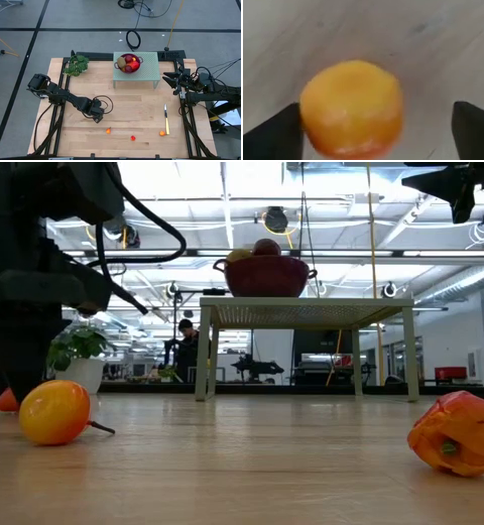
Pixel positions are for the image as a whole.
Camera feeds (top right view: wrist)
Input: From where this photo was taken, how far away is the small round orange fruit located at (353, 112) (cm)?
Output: 9.3 centimetres
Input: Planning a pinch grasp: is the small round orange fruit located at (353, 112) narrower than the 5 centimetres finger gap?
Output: yes
